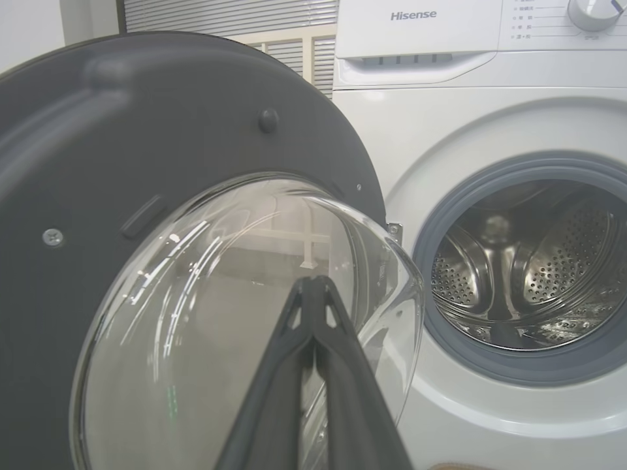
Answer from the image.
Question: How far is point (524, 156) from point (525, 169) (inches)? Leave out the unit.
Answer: 0.6

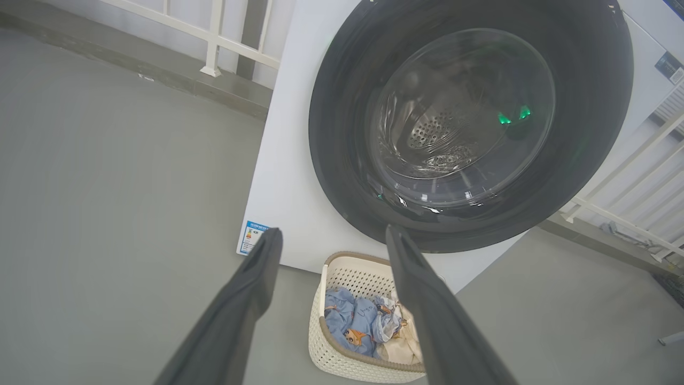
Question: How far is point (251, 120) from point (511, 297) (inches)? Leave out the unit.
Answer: 46.5

